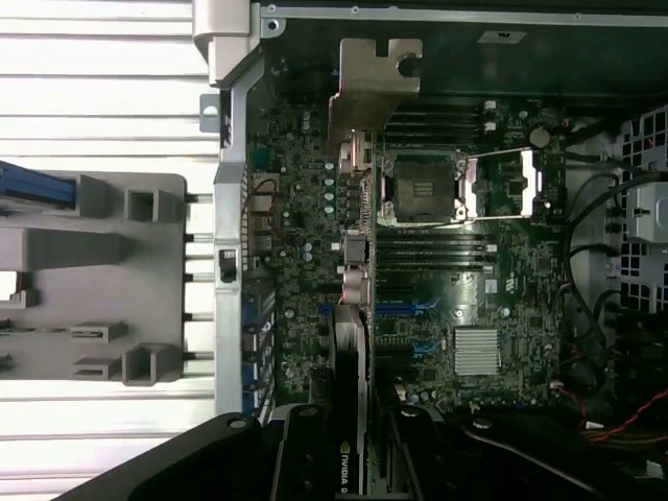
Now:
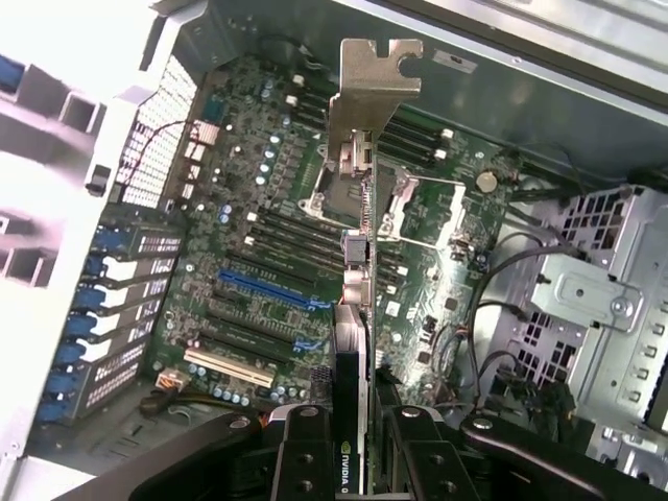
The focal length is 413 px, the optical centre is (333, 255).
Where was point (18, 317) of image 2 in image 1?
[142, 415]
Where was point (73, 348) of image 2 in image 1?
hidden
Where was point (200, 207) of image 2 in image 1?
[282, 253]
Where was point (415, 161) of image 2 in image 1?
[468, 140]
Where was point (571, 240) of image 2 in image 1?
[638, 165]
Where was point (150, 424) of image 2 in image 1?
hidden
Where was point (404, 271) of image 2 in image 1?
[494, 248]
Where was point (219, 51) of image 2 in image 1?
[266, 101]
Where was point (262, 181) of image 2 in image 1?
[331, 209]
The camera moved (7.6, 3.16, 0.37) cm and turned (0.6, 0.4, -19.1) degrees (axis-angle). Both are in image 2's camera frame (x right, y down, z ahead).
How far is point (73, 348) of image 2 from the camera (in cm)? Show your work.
Same point in image 1: hidden, so can't triangulate
Depth: about 27.4 cm
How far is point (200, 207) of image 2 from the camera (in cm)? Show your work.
Same point in image 1: (282, 253)
Lens distortion: small
Without the rotation = (282, 253) rotated by (-0.6, -0.4, 19.1) degrees = (282, 240)
Shift in x = 282 - 200 = 82 px
Pixels from centre = 282 - 333 = -51 px
Depth = (focal length * move right - pixels from centre * move ahead) / shift = (413 * 7.6 - (-51) * 0.37) / 82 = (3138.8 - (-18.87)) / 82 = 3157.67 / 82 = 38.5 cm
